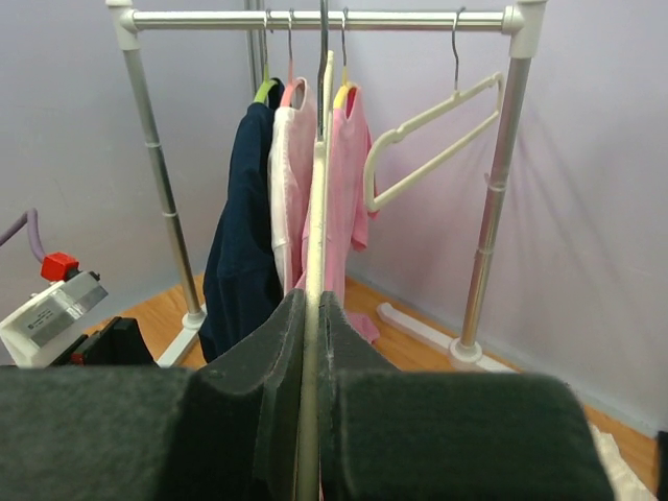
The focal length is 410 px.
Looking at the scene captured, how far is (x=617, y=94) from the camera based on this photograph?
506 millimetres

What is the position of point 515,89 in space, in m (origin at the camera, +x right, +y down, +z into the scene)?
(0.196, -0.169, 0.430)

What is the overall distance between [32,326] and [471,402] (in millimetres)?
296

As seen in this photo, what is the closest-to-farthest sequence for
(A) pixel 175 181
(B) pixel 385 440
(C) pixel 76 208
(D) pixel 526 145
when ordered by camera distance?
(B) pixel 385 440 < (D) pixel 526 145 < (C) pixel 76 208 < (A) pixel 175 181

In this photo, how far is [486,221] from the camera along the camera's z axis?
21.27 inches

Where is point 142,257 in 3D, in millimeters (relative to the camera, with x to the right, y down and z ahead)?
(-415, 21, 890)

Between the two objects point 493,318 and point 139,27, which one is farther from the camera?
point 493,318

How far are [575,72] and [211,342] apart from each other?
587mm

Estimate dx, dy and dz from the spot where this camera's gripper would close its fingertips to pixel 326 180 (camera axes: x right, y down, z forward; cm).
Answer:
(0.4, -5.1, 4.3)

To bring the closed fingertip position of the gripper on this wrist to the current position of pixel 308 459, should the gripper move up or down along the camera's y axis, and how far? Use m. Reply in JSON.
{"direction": "down", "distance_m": 0.035}

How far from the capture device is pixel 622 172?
0.532 m

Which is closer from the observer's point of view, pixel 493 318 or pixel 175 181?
pixel 493 318

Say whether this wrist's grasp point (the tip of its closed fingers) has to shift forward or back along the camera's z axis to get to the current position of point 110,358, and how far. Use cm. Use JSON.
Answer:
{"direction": "forward", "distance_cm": 17.0}

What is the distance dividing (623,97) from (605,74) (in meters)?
0.036

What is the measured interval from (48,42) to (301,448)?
78.6 cm

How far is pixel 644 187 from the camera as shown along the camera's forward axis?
0.522 metres

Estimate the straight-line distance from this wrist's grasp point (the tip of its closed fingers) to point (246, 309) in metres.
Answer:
0.246

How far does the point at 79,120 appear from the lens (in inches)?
27.82

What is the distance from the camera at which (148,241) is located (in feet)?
2.912

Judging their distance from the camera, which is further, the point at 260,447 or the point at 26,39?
the point at 26,39

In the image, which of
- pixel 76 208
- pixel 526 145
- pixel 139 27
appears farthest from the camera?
pixel 76 208

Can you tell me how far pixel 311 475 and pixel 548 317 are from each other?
0.693 meters

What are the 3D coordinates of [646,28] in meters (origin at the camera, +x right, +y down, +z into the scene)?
(0.365, -0.254, 0.466)

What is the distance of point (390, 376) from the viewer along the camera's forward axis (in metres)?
0.034

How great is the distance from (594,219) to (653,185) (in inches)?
3.25

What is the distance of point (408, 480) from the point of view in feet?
0.095

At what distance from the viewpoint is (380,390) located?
0.033 m
